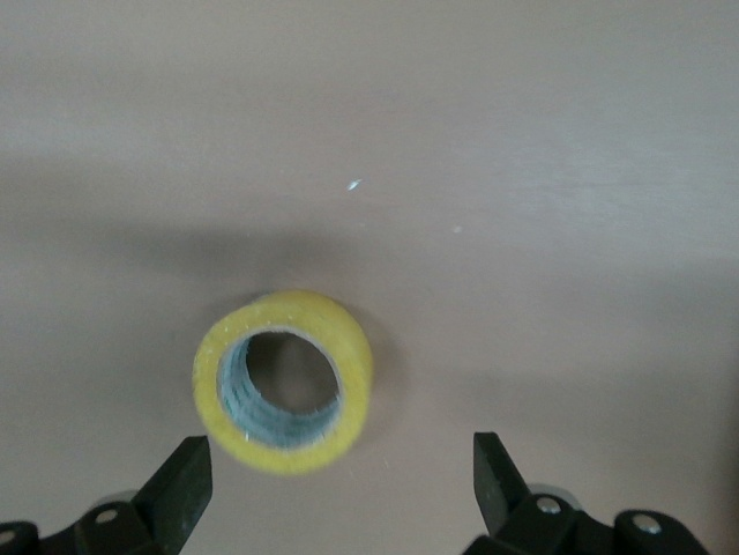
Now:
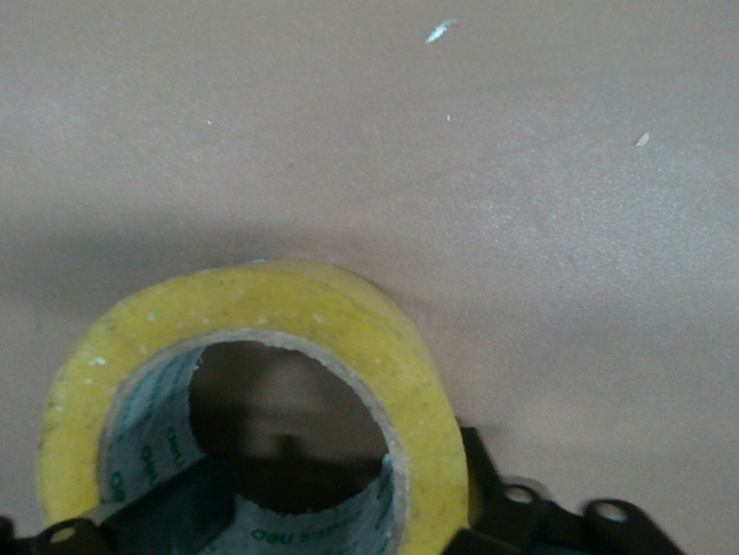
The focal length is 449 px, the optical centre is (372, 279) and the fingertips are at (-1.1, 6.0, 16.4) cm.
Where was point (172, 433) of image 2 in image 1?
[242, 380]
